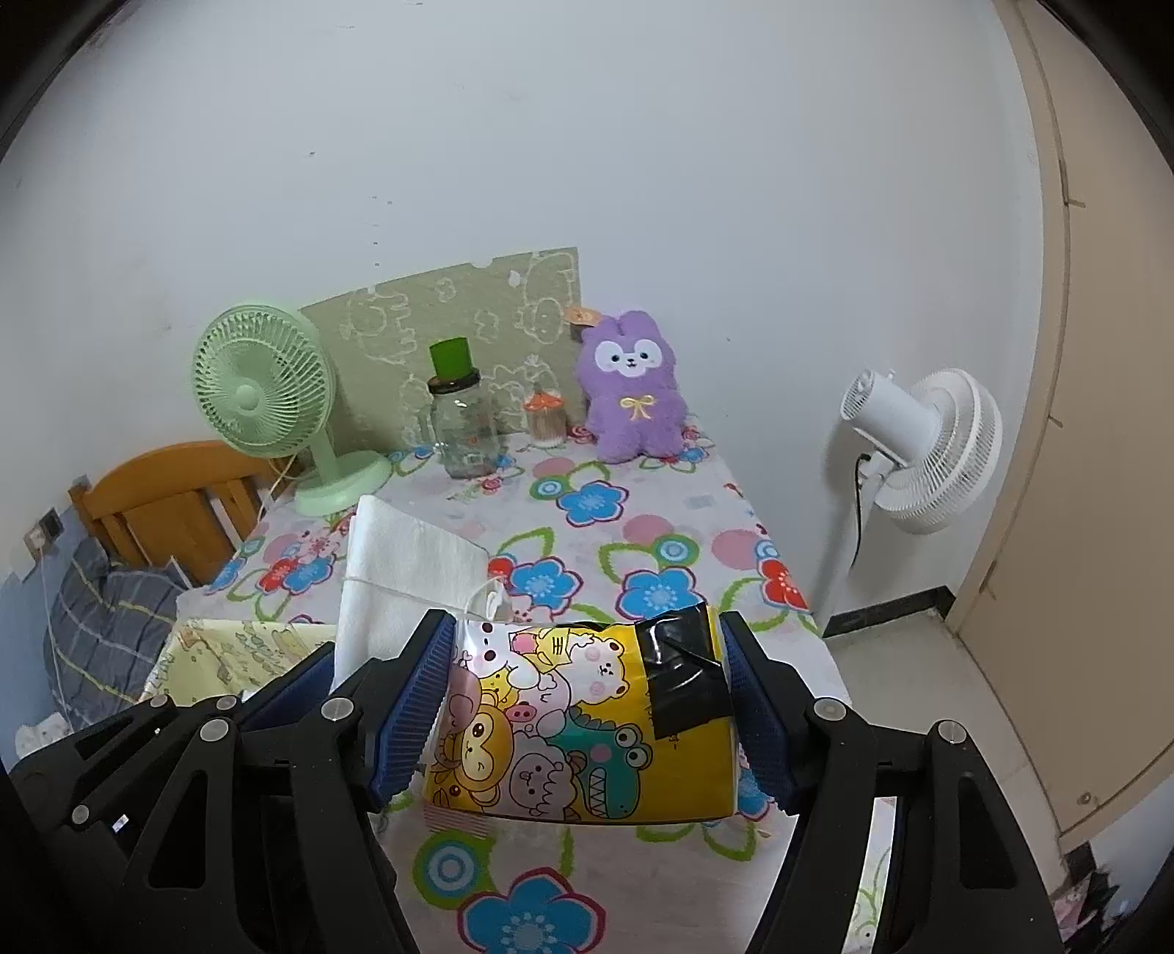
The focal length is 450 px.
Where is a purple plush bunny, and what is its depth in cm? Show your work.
Location: (625, 365)
Edges: (588, 396), (675, 379)
Size in the image = sqrt((675 - 588)^2 + (396 - 379)^2) = 89 px
Actual size ≈ 12.2 cm
Distance = focal length * actual size / size in the image = 450 * 12.2 / 89 = 61.7 cm
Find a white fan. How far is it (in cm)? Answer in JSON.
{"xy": [935, 435], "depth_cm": 53.8}
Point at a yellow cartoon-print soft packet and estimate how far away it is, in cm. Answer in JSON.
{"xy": [556, 723], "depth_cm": 9.5}
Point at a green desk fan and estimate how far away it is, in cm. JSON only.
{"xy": [263, 376], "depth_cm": 42.6}
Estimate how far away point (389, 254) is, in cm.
56.6
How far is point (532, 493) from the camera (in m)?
0.567
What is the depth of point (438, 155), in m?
0.487
